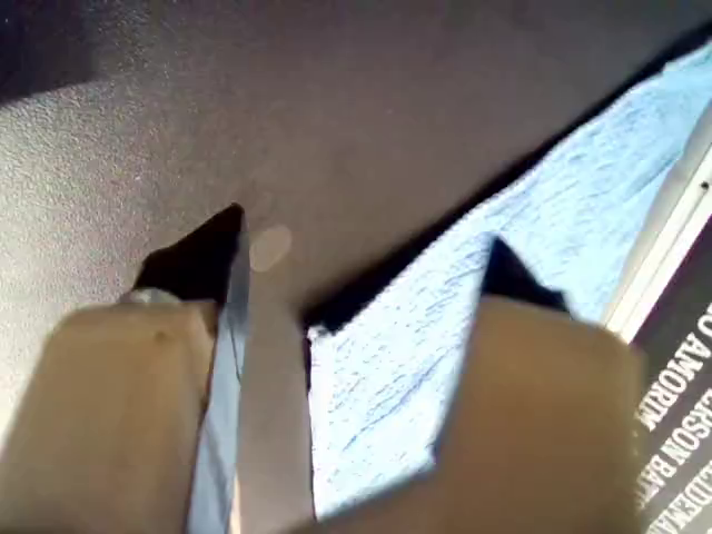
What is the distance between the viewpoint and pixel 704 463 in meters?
0.646

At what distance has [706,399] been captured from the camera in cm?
61.5

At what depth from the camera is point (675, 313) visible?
1.969 ft

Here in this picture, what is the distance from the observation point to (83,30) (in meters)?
0.080

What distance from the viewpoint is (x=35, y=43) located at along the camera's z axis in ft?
0.254
